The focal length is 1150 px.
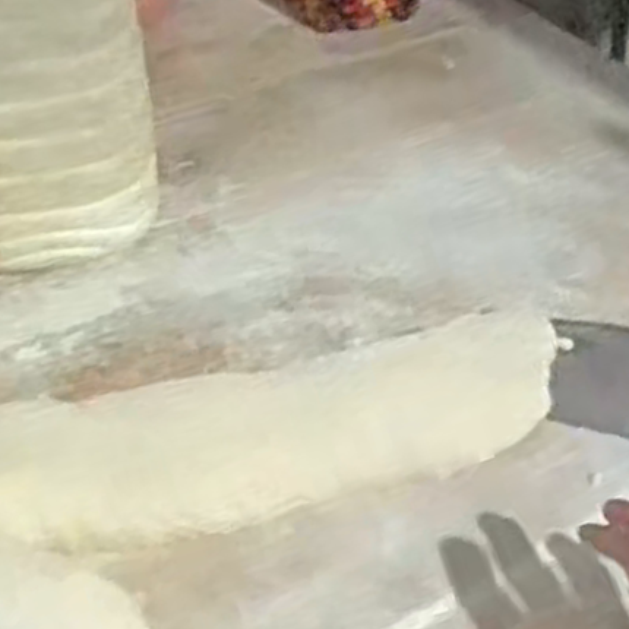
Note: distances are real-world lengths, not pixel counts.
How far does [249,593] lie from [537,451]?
0.586ft

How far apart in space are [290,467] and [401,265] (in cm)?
20.5

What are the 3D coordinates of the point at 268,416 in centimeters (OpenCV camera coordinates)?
(-2.4, 5.4, 61.4)

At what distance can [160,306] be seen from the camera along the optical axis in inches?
28.64

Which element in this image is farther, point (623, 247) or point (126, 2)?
point (623, 247)

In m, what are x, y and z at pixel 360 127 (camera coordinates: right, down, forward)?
(0.035, -0.143, 0.876)

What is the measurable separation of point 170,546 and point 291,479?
7.2 cm

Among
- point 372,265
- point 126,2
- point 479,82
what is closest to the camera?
point 126,2

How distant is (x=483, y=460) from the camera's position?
624mm

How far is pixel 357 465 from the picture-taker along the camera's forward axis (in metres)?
0.612

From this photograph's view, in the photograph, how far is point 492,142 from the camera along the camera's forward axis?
2.814 feet

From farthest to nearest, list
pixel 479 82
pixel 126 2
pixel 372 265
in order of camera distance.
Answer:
pixel 479 82
pixel 372 265
pixel 126 2

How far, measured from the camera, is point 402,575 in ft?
1.884

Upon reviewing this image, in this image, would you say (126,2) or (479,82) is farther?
(479,82)

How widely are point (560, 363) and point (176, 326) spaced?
235 millimetres

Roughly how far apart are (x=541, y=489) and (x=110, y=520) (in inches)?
8.91

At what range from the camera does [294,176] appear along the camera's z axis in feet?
2.738

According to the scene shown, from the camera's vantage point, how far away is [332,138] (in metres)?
0.867

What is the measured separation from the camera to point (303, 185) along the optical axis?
32.52 inches

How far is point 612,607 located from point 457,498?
0.321 feet

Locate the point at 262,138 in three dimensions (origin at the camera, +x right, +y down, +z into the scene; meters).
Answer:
(-0.039, -0.133, 0.865)

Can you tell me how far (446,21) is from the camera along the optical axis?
1015 mm
